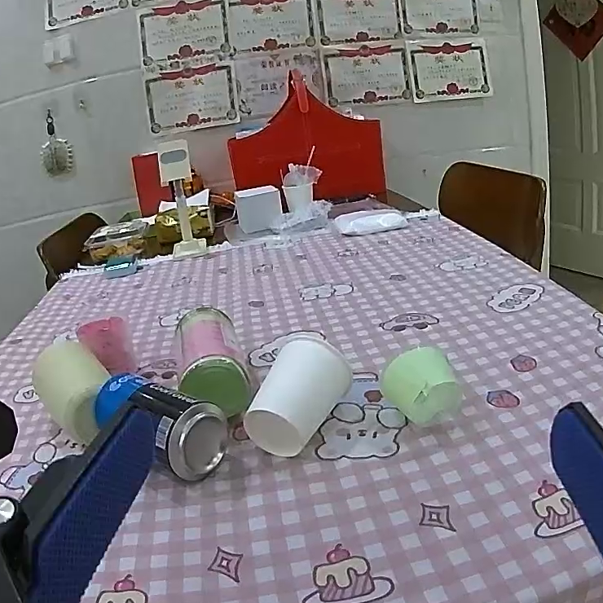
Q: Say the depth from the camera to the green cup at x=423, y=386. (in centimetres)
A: Roughly 38.7 centimetres
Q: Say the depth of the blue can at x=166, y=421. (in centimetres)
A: Roughly 34.8 centimetres
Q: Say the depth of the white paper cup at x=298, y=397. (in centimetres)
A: Roughly 38.8 centimetres
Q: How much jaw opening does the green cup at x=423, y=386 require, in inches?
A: Roughly 2.3 inches
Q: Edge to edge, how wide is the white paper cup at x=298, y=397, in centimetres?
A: Roughly 6.1 centimetres
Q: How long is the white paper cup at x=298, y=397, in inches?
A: Roughly 4.2 inches
